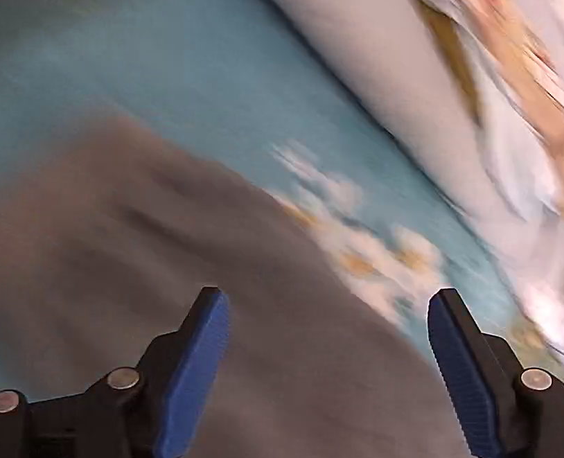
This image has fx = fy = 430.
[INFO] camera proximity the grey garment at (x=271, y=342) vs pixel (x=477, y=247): grey garment at (x=271, y=342)
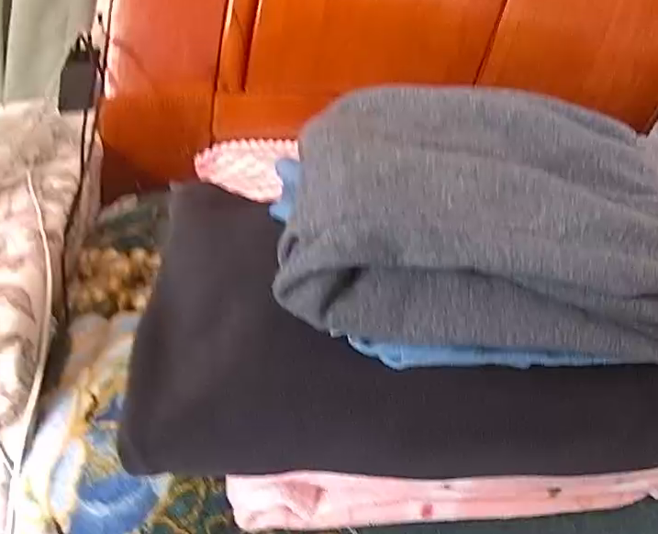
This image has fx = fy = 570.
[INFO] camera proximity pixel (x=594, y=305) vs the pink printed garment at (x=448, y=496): pixel (x=594, y=305)
